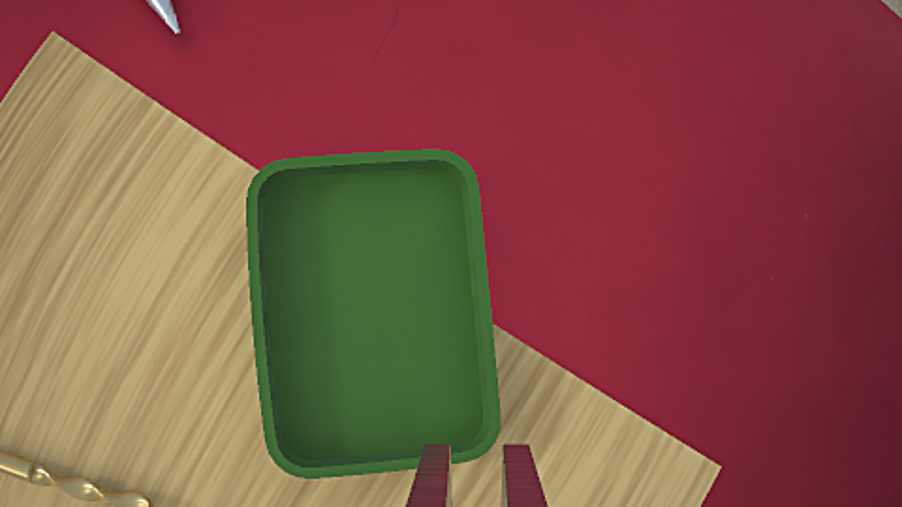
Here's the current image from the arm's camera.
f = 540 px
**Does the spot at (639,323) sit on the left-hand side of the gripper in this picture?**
no

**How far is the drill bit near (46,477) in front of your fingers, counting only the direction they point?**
Still 0.022 m.

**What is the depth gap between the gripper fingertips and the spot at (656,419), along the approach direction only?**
I'd say 0.092 m.

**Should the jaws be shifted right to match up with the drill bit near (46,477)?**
no

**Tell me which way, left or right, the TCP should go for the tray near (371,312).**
Going by the photo, left.

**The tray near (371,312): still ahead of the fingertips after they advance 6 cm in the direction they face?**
yes

